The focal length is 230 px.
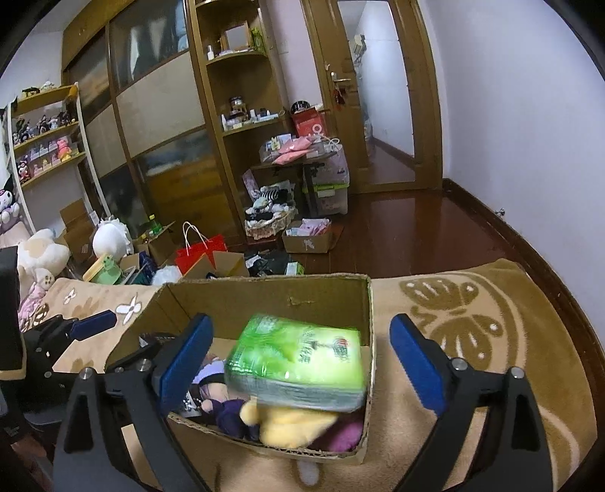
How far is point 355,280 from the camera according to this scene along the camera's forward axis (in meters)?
0.195

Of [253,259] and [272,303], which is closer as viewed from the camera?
[272,303]

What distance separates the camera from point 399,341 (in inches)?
3.78

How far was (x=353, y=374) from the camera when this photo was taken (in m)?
0.111

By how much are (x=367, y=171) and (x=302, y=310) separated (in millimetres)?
1744

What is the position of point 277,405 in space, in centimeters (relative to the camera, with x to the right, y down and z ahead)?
(-1.4, 9.0, 11.4)

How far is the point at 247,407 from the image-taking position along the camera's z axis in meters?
0.117

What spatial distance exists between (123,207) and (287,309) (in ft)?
6.537

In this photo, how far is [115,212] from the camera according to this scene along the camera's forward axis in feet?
4.884

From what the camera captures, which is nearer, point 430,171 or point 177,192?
point 177,192

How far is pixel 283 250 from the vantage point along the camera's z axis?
1.267 m

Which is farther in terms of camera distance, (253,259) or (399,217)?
(399,217)

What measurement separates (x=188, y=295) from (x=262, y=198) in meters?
1.080

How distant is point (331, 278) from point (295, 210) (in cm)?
119.1

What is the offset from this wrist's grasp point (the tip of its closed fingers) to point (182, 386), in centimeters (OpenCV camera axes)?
(-4.6, 1.5, -6.0)

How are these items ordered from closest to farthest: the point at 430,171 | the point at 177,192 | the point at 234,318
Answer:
the point at 234,318
the point at 177,192
the point at 430,171

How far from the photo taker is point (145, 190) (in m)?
1.341

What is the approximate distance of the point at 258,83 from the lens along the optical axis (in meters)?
1.127

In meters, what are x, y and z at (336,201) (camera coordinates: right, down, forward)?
(0.228, -0.320, 1.482)

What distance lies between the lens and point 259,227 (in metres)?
1.207

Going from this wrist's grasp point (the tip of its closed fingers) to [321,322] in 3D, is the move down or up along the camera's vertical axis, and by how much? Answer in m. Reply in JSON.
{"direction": "down", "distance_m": 0.037}

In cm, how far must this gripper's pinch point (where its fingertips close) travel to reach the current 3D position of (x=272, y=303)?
11.0

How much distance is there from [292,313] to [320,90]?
1702mm

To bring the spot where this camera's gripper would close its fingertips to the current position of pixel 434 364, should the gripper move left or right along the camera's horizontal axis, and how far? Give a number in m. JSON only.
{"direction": "right", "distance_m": 0.047}

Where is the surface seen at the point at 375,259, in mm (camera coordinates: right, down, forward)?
(373, 39, 1137)

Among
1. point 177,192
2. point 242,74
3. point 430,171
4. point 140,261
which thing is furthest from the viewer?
point 430,171

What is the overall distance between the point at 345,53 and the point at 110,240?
6.238 feet
